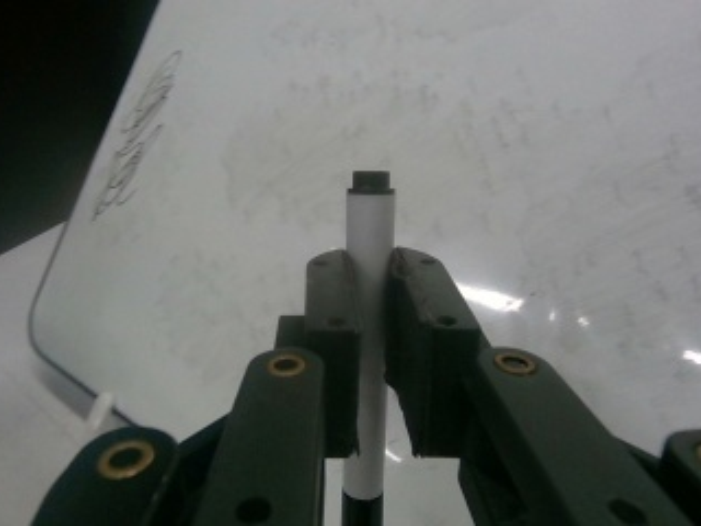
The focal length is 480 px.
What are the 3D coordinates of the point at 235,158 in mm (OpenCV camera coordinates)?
(-65, -59, 267)

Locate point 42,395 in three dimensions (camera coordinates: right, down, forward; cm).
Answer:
(-21.1, 9.1, 31.5)

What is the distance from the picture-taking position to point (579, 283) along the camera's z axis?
0.171 meters

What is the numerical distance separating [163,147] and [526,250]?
0.230 meters

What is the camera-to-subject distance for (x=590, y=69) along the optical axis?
7.44 inches

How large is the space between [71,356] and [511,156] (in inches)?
10.90

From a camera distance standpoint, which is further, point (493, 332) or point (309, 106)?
point (309, 106)

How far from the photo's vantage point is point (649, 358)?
0.514ft

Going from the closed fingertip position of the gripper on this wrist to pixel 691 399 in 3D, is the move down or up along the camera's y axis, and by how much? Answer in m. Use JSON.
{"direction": "down", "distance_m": 0.035}

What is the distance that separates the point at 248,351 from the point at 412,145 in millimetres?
124

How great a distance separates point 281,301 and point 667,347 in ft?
0.497

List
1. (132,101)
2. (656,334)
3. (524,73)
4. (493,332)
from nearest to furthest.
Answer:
(656,334), (493,332), (524,73), (132,101)

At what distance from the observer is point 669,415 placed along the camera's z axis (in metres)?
0.151

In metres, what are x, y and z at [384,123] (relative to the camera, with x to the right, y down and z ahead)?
(0.016, -0.066, 0.227)

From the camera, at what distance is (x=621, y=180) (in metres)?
0.174

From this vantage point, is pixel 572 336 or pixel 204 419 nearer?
pixel 572 336

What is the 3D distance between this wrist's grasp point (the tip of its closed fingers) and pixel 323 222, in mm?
119

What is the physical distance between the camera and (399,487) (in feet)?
0.592

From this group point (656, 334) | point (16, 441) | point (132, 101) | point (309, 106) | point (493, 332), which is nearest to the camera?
point (656, 334)

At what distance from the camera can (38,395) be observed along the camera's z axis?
12.39 inches

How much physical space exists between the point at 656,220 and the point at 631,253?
1.4cm

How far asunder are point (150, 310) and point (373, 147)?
0.155m

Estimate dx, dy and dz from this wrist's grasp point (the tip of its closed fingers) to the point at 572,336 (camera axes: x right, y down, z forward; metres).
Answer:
(0.073, 0.019, 0.055)

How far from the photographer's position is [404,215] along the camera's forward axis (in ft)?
0.687

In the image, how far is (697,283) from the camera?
0.156 meters

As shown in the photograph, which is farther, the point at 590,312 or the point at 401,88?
the point at 401,88

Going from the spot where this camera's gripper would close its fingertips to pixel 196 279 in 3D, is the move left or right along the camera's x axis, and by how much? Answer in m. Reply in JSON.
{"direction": "left", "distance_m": 0.088}
